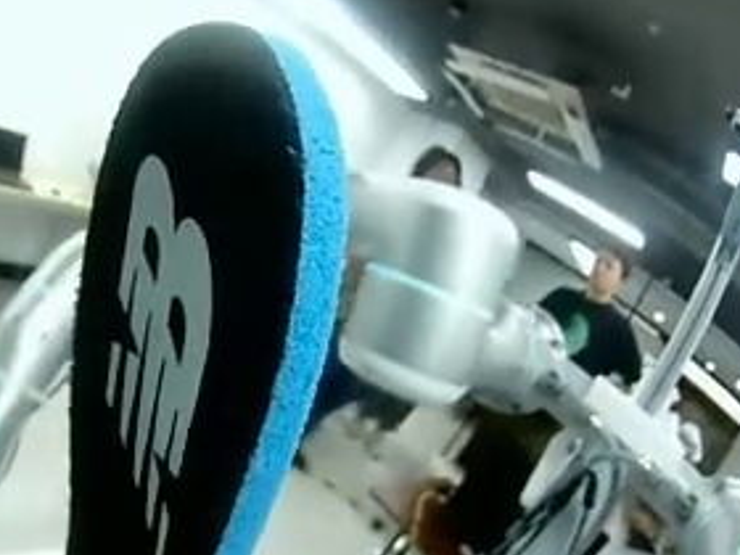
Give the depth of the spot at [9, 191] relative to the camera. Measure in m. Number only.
2.157

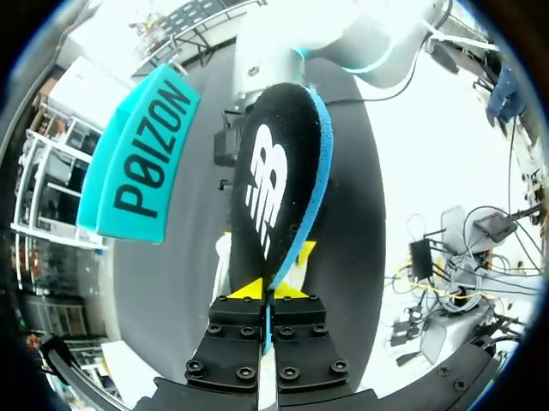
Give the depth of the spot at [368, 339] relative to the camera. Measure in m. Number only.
0.180

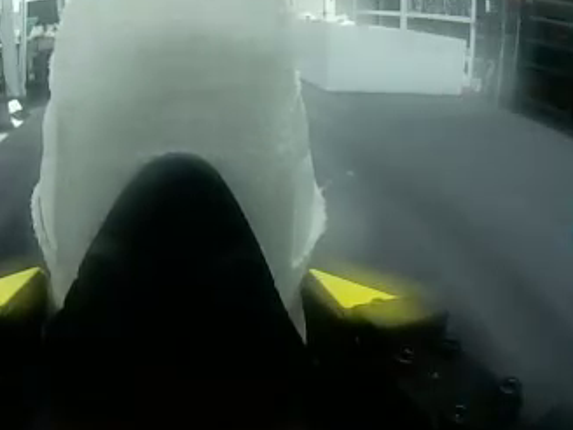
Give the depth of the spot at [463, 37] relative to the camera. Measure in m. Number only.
3.050

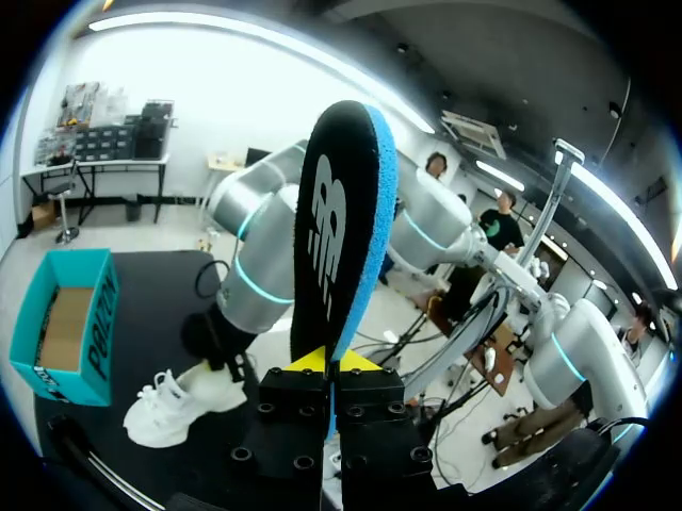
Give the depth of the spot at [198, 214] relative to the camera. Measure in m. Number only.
2.539

